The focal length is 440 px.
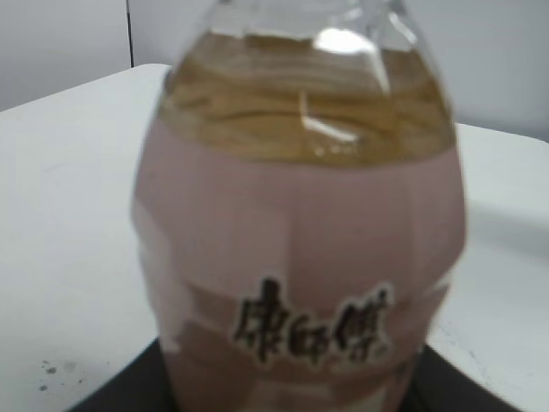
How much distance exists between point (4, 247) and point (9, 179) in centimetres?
10.2

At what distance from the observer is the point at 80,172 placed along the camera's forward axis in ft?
1.358

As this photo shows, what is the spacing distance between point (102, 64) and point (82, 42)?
47mm

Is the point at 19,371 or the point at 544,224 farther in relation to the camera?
the point at 544,224

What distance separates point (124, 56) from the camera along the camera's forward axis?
700 mm

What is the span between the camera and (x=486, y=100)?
0.556 meters

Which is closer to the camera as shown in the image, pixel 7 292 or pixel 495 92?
pixel 7 292

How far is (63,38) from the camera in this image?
60.3cm

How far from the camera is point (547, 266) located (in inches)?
13.55

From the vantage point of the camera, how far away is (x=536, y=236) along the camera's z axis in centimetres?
37.6

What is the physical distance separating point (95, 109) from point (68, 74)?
5.37 inches

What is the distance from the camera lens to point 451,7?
0.517 metres

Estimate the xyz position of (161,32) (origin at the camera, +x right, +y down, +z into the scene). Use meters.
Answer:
(-0.171, -0.263, 0.666)

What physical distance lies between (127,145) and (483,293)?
1.181ft

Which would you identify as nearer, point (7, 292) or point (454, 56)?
point (7, 292)

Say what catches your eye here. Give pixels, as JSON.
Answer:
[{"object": "bottle", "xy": [301, 232]}]

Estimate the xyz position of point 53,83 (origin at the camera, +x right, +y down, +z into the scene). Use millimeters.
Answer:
(-308, -171, 615)

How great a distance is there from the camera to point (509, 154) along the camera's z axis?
507 millimetres
